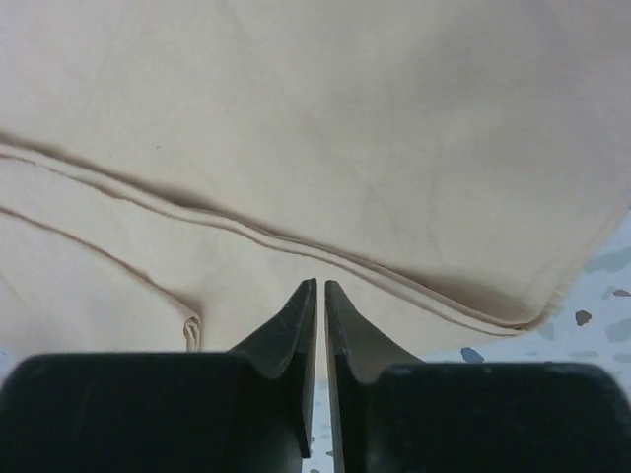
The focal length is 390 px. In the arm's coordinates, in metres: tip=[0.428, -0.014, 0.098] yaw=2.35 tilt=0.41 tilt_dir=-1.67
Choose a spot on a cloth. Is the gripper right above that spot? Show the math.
Cloth: pixel (424, 155)
Where the gripper would land: (361, 197)
Error right in the picture ≈ 0.031 m
Error up in the picture ≈ 0.027 m
Picture right, in the arm's axes = (cos(yaw), sin(yaw)) = (cos(2.35), sin(2.35)) = (-0.703, 0.711)
Picture up, in the arm's axes = (-sin(yaw), cos(yaw)) = (-0.711, -0.703)
Move = error right × picture right + error up × picture up = 0.031 × (-0.703, 0.711) + 0.027 × (-0.711, -0.703) = (-0.041, 0.003) m
New position = tip + move = (0.428, -0.014) + (-0.041, 0.003) = (0.387, -0.011) m
Distance to move = √((-0.041)² + 0.003²) = 0.041 m
Lined up (within 0.02 m)? 0.041 ≥ 0.02, so no
